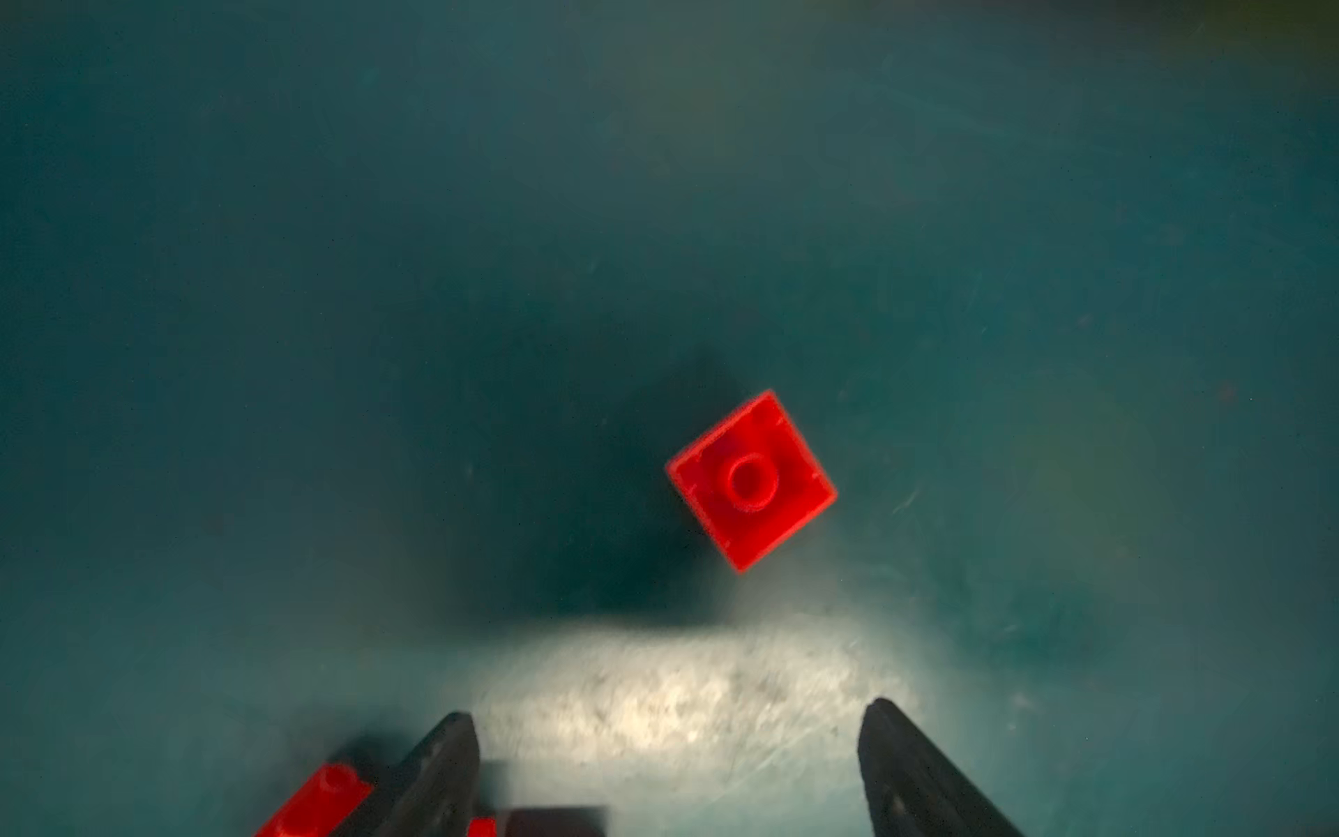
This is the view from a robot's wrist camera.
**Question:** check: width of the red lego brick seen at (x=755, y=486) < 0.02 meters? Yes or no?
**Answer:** no

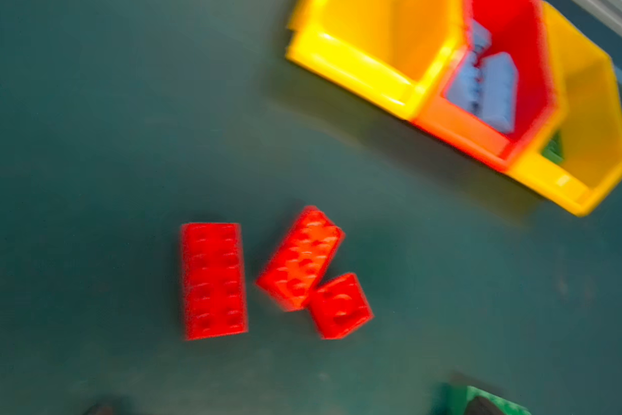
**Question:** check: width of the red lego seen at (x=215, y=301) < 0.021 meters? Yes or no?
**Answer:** no

